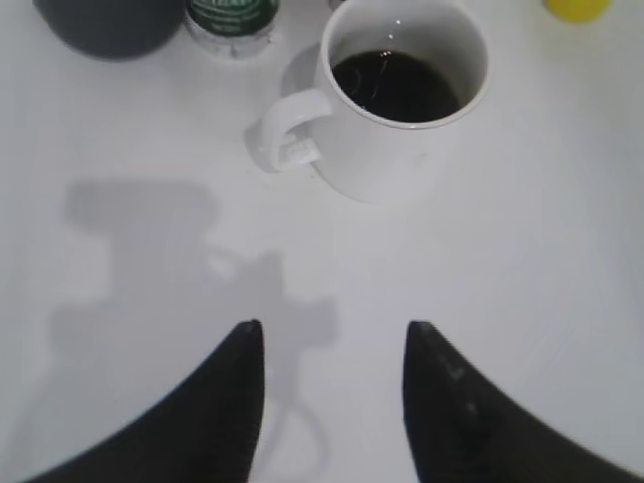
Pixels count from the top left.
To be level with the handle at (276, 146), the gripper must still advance 14 centimetres.
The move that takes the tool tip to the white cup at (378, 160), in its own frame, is 2 centimetres right, 2 centimetres up and 14 centimetres forward.
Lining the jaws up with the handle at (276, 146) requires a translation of 3 centimetres left and 2 centimetres up.
